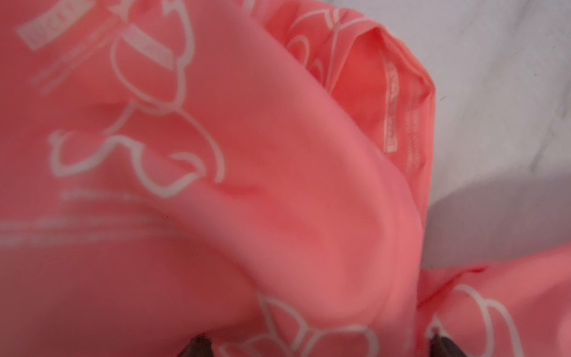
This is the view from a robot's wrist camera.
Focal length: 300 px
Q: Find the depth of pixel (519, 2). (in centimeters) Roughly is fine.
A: 14 centimeters
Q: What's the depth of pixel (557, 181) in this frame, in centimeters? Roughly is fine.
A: 11 centimeters
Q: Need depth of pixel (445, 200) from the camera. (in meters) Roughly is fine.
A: 0.12 meters
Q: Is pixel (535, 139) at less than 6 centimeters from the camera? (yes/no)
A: no
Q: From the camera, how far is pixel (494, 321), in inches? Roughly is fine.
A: 3 inches
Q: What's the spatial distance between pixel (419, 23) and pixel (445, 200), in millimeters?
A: 85 millimeters
